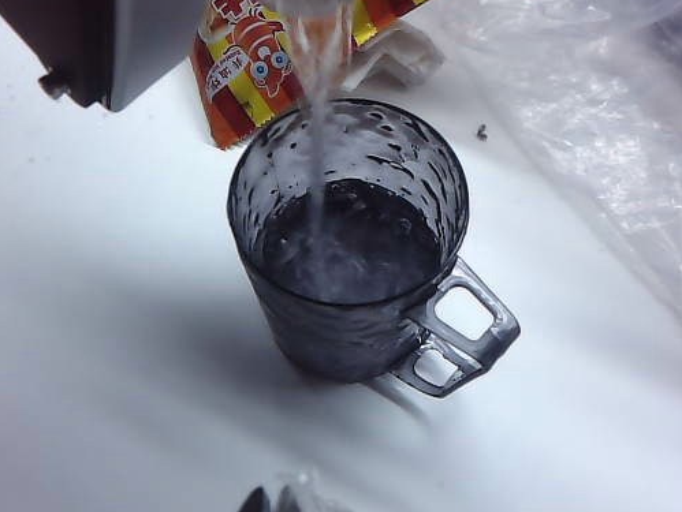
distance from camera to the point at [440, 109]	12.8 inches
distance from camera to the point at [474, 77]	13.1 inches
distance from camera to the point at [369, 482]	9.8 inches
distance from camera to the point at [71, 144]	12.6 inches
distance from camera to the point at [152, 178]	12.2 inches
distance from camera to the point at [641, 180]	11.9 inches
